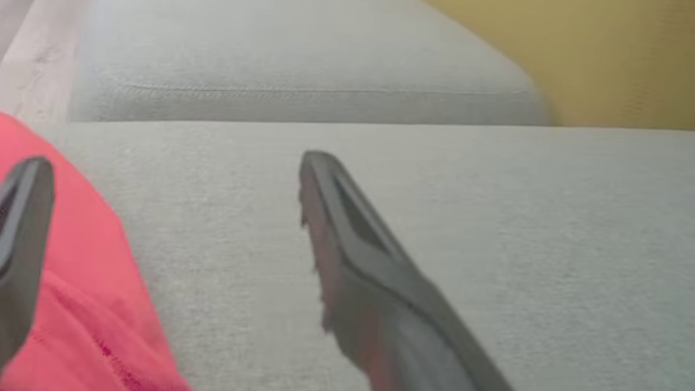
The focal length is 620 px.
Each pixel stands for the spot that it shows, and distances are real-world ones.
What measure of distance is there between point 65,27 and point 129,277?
5.621ft

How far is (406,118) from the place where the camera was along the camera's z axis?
2.392 feet

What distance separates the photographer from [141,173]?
39.5cm

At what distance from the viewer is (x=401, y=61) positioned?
0.757 metres

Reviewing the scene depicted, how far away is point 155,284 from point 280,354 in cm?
7.2

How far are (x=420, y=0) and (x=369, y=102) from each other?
44.5cm

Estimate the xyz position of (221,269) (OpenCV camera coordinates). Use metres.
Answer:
(-0.065, 0.039, 0.326)

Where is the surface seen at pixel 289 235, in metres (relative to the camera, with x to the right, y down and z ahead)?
(-0.033, 0.023, 0.363)

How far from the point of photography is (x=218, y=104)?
650mm

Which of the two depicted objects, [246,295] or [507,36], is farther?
[507,36]

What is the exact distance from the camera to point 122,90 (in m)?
0.629

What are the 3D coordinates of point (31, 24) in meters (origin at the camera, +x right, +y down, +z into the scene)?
(-0.945, -0.515, 1.689)

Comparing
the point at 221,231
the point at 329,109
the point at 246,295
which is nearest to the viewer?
the point at 246,295

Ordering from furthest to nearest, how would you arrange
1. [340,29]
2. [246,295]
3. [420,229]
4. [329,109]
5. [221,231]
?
[340,29] → [329,109] → [420,229] → [221,231] → [246,295]

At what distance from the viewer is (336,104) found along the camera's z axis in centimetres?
69.6

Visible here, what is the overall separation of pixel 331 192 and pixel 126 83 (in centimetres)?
59.7

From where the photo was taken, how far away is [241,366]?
10.96 inches

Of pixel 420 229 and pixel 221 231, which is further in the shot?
pixel 420 229

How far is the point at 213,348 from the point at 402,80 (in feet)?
1.669

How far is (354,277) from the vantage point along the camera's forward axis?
0.273ft

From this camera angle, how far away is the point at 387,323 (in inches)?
3.11

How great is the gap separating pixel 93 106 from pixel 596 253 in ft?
1.614
